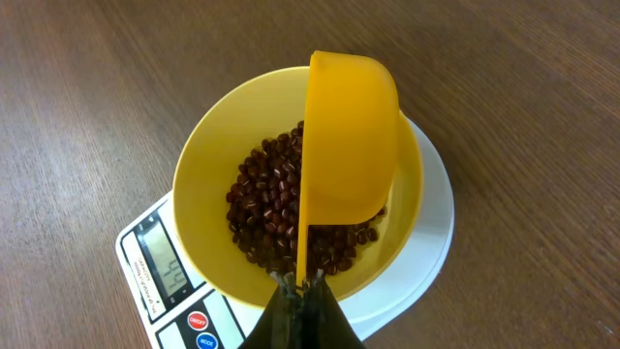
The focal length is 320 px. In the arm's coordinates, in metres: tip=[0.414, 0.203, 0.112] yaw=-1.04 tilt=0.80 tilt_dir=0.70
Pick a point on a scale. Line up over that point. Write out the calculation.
Scale: at (192, 318)
Where the gripper would land: (338, 291)
Error right in the picture: about -0.091 m
Error up in the picture: about -0.017 m
Picture right, in the arm's axes = (cos(yaw), sin(yaw)) = (cos(-1.04), sin(-1.04)) = (0.506, -0.862)
Picture up, in the arm's axes = (-sin(yaw), cos(yaw)) = (0.862, 0.506)
Move = error right * picture right + error up * picture up = -0.091 * (0.506, -0.862) + (-0.017) * (0.862, 0.506) = (-0.061, 0.070) m
Goal = tip + move = (0.414, 0.203) + (-0.061, 0.070) = (0.353, 0.273) m
Length of the move = sqrt((-0.061)^2 + 0.070^2) = 0.093 m
Lined up before the move (within 0.02 m)? 0.093 >= 0.02, so no
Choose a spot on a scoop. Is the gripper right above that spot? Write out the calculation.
Scoop: at (352, 98)
Where the gripper would land: (338, 291)
Error right in the picture: about 0.017 m
Error up in the picture: about 0.064 m
Picture right, in the arm's axes = (cos(yaw), sin(yaw)) = (cos(-1.04), sin(-1.04)) = (0.506, -0.862)
Picture up, in the arm's axes = (-sin(yaw), cos(yaw)) = (0.862, 0.506)
Move = error right * picture right + error up * picture up = 0.017 * (0.506, -0.862) + 0.064 * (0.862, 0.506) = (0.064, 0.018) m
Goal = tip + move = (0.414, 0.203) + (0.064, 0.018) = (0.478, 0.221) m
Length of the move = sqrt(0.064^2 + 0.018^2) = 0.066 m
Lined up (within 0.02 m)? 0.066 >= 0.02, so no
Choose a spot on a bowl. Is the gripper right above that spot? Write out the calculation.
Bowl: at (257, 111)
Where the gripper would land: (338, 291)
Error right in the picture: about -0.038 m
Error up in the picture: about 0.097 m
Picture right, in the arm's axes = (cos(yaw), sin(yaw)) = (cos(-1.04), sin(-1.04)) = (0.506, -0.862)
Picture up, in the arm's axes = (-sin(yaw), cos(yaw)) = (0.862, 0.506)
Move = error right * picture right + error up * picture up = -0.038 * (0.506, -0.862) + 0.097 * (0.862, 0.506) = (0.064, 0.082) m
Goal = tip + move = (0.414, 0.203) + (0.064, 0.082) = (0.478, 0.285) m
Length of the move = sqrt(0.064^2 + 0.082^2) = 0.104 m
Lined up (within 0.02 m)? 0.104 >= 0.02, so no
